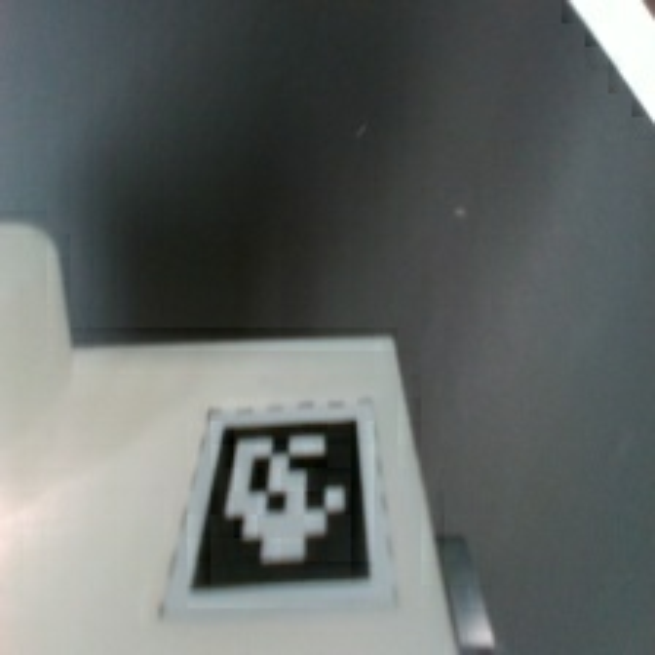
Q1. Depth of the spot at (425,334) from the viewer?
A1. 13.8 cm from the camera.

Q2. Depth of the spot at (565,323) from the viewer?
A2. 14.1 cm from the camera.

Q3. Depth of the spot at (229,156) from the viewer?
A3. 12.2 cm from the camera.

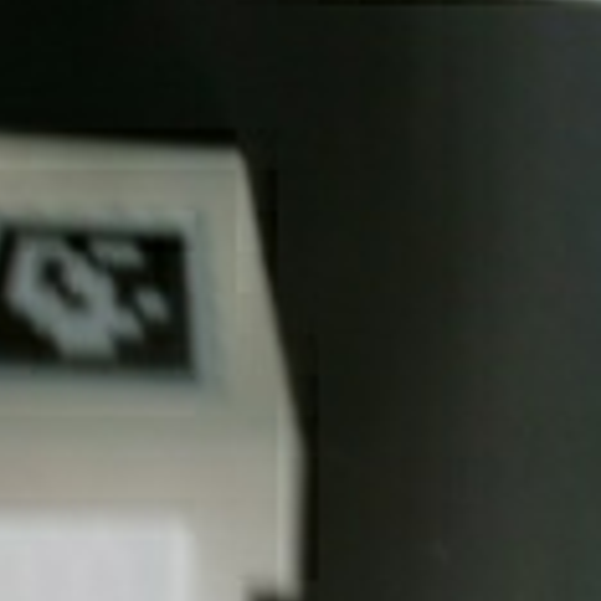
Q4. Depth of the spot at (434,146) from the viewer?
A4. 10.6 cm from the camera.

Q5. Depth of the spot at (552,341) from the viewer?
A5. 11.5 cm from the camera.

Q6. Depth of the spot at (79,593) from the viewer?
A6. 11.1 cm from the camera.

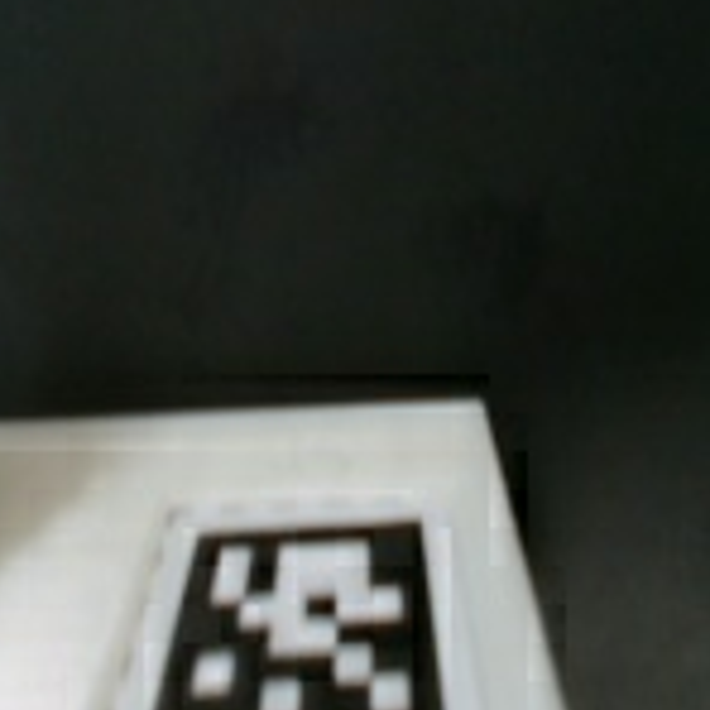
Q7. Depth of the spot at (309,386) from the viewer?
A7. 8.8 cm from the camera.

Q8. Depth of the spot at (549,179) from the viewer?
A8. 8.4 cm from the camera.

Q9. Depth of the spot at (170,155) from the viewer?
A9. 8.4 cm from the camera.

